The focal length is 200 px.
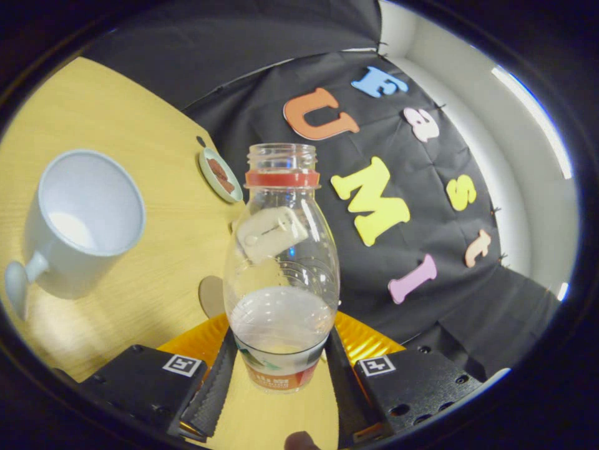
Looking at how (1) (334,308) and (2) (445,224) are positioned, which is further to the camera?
(2) (445,224)

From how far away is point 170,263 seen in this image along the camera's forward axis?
240 millimetres

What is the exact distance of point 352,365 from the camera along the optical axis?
2.82 inches

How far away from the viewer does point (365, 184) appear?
852 millimetres

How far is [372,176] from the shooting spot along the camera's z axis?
33.74 inches

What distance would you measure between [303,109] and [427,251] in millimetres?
986

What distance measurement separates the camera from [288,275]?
0.087 m

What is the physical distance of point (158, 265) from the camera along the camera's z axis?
0.716ft

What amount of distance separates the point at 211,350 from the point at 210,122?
1046mm

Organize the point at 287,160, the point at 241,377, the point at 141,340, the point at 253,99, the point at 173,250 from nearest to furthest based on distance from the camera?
the point at 287,160 < the point at 141,340 < the point at 241,377 < the point at 173,250 < the point at 253,99

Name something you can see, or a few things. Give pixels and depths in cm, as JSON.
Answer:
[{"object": "desk", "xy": [137, 137], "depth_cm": 32.1}]

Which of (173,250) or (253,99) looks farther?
(253,99)

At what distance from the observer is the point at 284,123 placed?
0.826 meters

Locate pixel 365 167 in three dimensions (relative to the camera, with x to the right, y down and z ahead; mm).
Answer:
(298, -293, 855)

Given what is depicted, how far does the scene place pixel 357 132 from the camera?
858 mm

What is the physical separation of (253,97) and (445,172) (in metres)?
1.115

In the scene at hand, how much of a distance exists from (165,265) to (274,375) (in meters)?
0.219

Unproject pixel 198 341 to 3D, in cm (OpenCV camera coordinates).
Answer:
(-5.5, 7.4, 8.5)
